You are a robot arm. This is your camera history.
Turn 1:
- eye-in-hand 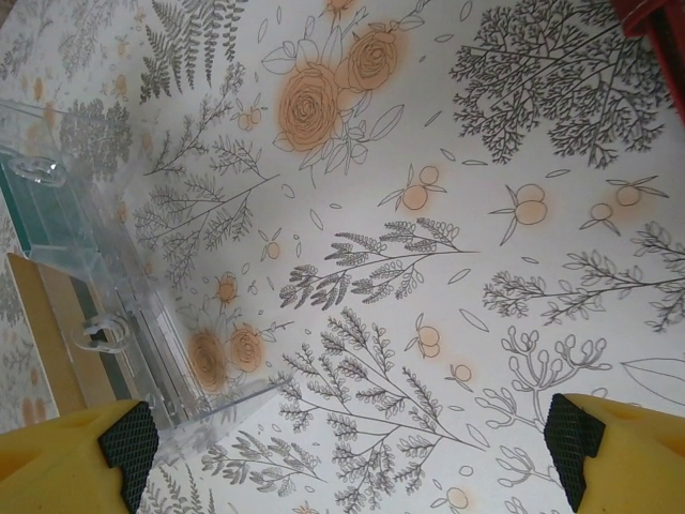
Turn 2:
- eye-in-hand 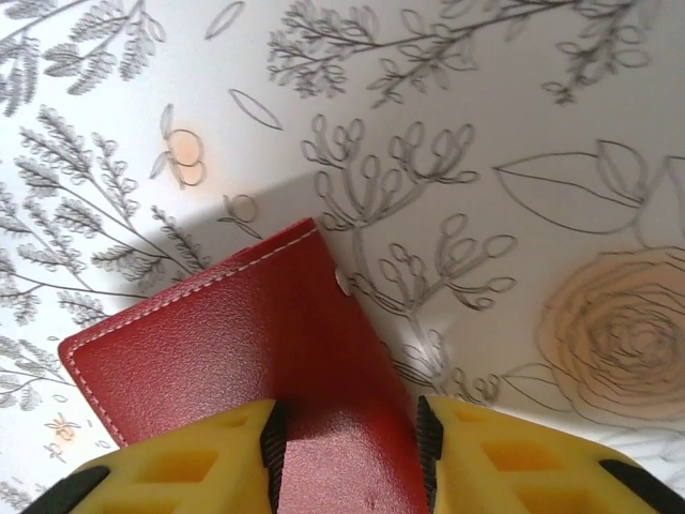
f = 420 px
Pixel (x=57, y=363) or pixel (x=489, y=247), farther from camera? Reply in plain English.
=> Checking pixel (x=57, y=363) against pixel (x=489, y=247), the farther from the camera turns out to be pixel (x=57, y=363).
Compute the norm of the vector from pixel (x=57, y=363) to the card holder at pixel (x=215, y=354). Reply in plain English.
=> Between pixel (x=57, y=363) and the card holder at pixel (x=215, y=354), the distance is 9.1 cm.
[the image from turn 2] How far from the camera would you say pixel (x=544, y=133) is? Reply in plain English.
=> The distance from the camera to pixel (x=544, y=133) is 7.5 cm.
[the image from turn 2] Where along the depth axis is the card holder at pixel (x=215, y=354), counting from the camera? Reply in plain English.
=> As far as I can tell, the card holder at pixel (x=215, y=354) is 9.5 cm from the camera.
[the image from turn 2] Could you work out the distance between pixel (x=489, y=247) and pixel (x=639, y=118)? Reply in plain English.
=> The actual distance between pixel (x=489, y=247) and pixel (x=639, y=118) is close to 3.3 cm.
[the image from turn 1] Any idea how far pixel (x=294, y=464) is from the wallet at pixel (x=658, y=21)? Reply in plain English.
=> Taking depth into account, pixel (x=294, y=464) and the wallet at pixel (x=658, y=21) are 24.5 cm apart.
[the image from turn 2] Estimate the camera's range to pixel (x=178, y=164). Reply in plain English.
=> Seen from the camera, pixel (x=178, y=164) lies at a depth of 10.2 cm.
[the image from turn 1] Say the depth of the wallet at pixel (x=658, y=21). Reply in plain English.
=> Looking through the camera, the wallet at pixel (x=658, y=21) is about 11.7 cm away.
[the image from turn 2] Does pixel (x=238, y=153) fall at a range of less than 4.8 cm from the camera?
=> no
